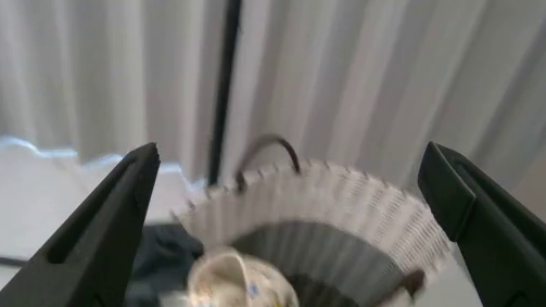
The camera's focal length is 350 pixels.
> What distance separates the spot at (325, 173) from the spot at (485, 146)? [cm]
The real-world distance between the spot at (325, 173) and the spot at (485, 146) is approximately 89.8 centimetres.
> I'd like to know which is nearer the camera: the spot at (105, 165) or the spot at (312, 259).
Of the spot at (312, 259) and the spot at (105, 165), the one nearer the lens is the spot at (312, 259).
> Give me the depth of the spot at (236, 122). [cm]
Relative to the camera, the spot at (236, 122) sits at a depth of 122.9 centimetres.
